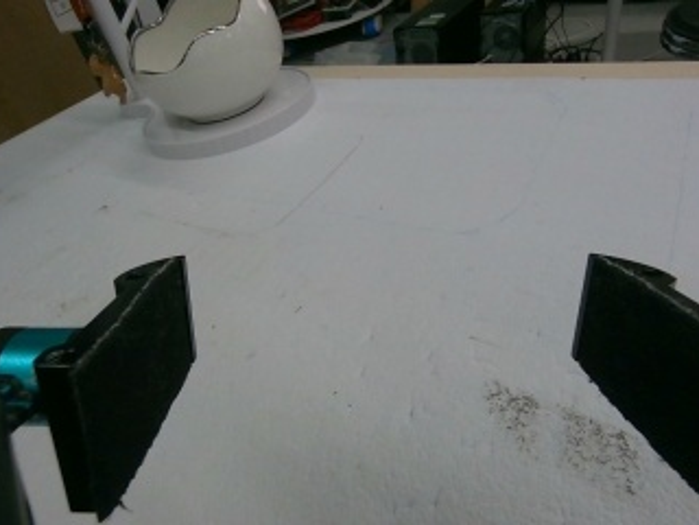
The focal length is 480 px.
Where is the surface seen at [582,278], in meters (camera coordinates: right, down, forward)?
(0.102, 0.007, 0.211)

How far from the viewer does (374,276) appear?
0.239 m

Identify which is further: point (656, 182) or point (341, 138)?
point (341, 138)

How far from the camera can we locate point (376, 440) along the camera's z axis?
173mm

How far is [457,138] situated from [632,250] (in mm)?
146

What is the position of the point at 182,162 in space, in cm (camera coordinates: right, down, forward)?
(-14.1, -8.4, 39.6)

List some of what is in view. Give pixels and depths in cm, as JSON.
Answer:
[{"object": "white egg-shaped bowl", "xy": [204, 60], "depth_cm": 35.6}]

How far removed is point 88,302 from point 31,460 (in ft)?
0.328

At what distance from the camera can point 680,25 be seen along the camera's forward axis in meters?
0.875

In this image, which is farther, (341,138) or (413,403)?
(341,138)

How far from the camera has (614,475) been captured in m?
0.148

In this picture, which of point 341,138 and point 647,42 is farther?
point 647,42

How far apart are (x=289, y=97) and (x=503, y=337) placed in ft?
1.003

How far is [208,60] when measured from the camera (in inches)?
14.08

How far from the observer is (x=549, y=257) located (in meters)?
0.225

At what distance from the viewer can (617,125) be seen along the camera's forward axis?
30.0 cm

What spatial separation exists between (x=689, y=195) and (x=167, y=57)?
1.357 ft

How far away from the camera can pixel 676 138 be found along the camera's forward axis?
276mm
